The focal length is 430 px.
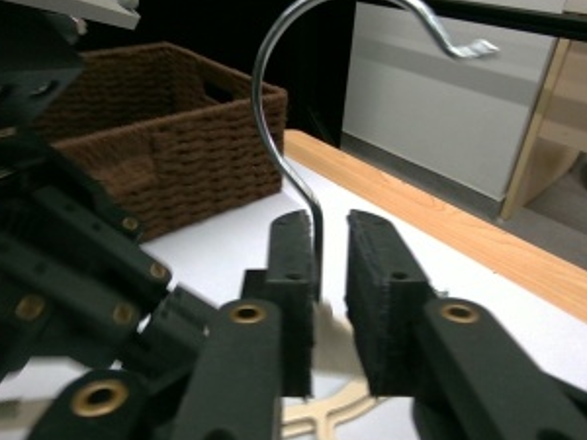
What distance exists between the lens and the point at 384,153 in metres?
1.76

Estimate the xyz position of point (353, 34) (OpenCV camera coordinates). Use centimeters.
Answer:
(23.2, -72.0, 164.2)

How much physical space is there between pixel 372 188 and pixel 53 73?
0.44 m

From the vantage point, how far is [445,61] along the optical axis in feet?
4.65

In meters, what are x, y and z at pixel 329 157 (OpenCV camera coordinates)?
(0.052, -0.090, 0.612)

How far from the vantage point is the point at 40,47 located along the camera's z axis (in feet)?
0.42

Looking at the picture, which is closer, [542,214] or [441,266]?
[441,266]

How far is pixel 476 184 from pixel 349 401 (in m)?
1.41

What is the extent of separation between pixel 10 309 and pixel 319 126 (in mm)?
1639

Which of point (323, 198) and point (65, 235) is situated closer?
point (65, 235)

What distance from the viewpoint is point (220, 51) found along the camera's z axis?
1397mm

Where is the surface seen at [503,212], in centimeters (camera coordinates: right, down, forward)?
(73.3, -2.7, 147.6)

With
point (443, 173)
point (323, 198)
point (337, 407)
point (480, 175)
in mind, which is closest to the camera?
point (337, 407)

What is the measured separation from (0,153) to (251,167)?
1.059ft

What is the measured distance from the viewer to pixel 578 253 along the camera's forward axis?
4.422 feet

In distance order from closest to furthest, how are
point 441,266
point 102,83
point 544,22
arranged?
point 441,266
point 102,83
point 544,22

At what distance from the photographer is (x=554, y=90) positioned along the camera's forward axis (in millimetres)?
1239

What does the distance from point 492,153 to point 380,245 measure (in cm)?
149.9

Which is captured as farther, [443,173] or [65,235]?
[443,173]

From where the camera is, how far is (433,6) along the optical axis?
1092 millimetres

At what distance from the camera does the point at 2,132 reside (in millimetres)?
140

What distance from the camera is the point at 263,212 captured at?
18.24 inches

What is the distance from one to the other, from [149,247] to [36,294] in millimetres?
311
